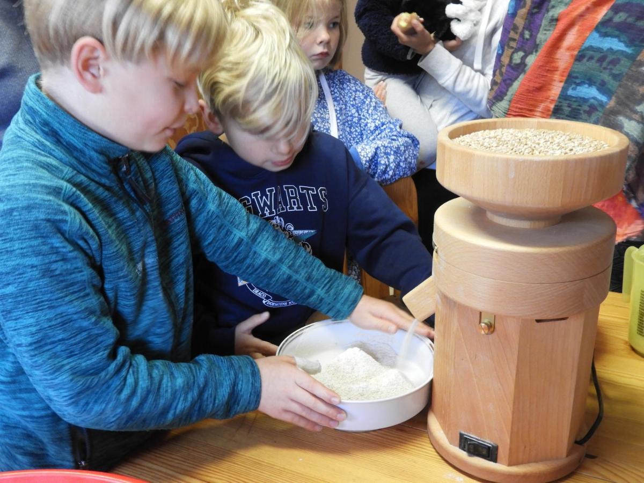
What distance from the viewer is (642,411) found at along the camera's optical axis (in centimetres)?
78

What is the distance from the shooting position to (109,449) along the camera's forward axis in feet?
2.42

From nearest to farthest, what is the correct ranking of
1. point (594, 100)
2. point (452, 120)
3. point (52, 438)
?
point (52, 438) < point (594, 100) < point (452, 120)

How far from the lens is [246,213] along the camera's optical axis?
937mm

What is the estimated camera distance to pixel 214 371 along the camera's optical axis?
0.72 meters

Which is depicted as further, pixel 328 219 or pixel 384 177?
pixel 384 177

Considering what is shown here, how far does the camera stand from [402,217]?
1.16 metres

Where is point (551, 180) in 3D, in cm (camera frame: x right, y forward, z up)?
(21, 54, 6)

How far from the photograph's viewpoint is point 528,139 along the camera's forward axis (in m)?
0.63

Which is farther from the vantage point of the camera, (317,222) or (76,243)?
(317,222)

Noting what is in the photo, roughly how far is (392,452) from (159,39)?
1.81 feet

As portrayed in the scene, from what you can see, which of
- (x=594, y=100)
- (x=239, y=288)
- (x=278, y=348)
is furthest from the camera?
(x=594, y=100)

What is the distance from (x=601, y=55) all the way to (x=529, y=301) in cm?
103

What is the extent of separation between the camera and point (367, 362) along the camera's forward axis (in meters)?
0.86

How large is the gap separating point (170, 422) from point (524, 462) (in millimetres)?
415

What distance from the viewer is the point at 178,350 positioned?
0.86 meters

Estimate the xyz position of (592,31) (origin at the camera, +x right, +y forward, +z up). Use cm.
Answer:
(65, 140, 50)

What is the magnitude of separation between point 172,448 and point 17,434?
0.19 metres

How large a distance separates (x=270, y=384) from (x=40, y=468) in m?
0.31

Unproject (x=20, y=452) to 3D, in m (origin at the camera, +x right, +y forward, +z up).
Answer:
(-0.37, 0.73, -0.26)

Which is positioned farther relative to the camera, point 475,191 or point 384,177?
point 384,177

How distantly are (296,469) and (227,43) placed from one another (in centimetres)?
64

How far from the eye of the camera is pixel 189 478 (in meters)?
0.70
